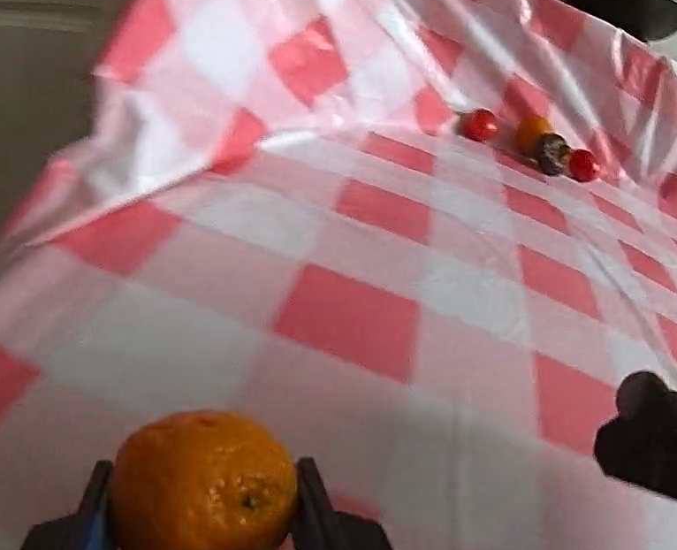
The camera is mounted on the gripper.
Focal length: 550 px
<question>What's the depth of the point at (205, 481) in this frame?</question>
<answer>That's 8.8 cm.</answer>
<question>How far is the point at (371, 99) from me, looking through this camera?</question>
<answer>Its depth is about 42.0 cm.</answer>
<question>Please tell me the depth of the point at (118, 531) as seen from the camera.</question>
<answer>It's 8.7 cm away.</answer>
<question>Need the closer of the point at (90, 385) and the point at (608, 178) to the camera.</question>
<answer>Should be the point at (90, 385).</answer>
<question>Where along the depth axis is the point at (421, 72), counting from the camera?</question>
<answer>Close to 46.2 cm.</answer>
<question>How far off is the point at (369, 352) from whoever took this picture?</question>
<answer>Depth: 20.6 cm.</answer>
<question>Find the real distance, not the image one, between the point at (118, 531) and the point at (421, 72).</question>
<answer>It's about 45.4 cm.</answer>
